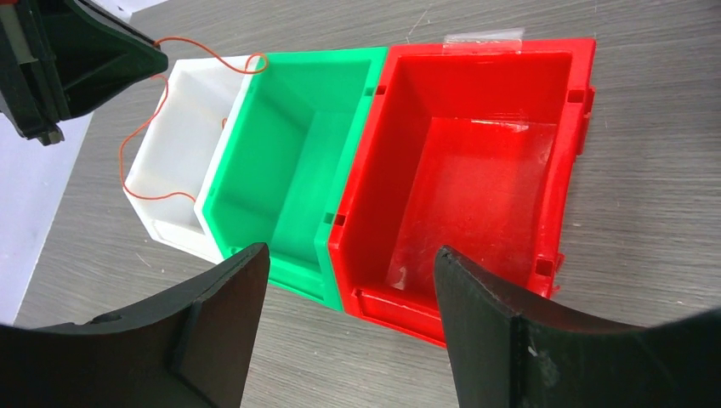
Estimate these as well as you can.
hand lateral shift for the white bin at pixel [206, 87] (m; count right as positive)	-0.153
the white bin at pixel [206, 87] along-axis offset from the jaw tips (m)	0.261
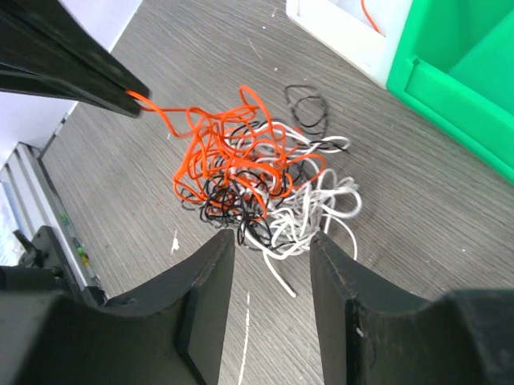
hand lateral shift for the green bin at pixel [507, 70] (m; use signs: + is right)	0.148
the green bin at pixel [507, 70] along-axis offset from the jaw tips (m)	0.118
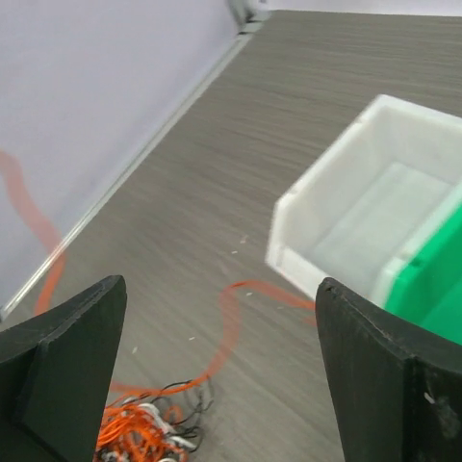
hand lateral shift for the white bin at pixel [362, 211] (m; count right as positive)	0.138
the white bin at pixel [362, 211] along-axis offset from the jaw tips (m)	0.200
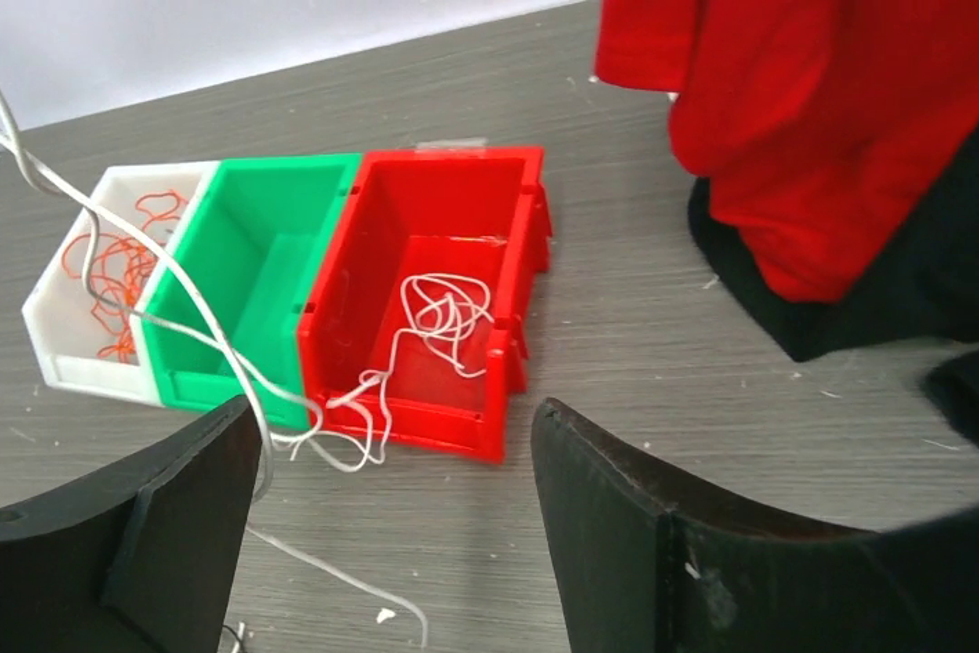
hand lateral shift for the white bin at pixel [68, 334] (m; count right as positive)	-0.258
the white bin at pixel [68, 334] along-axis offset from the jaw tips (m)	0.218
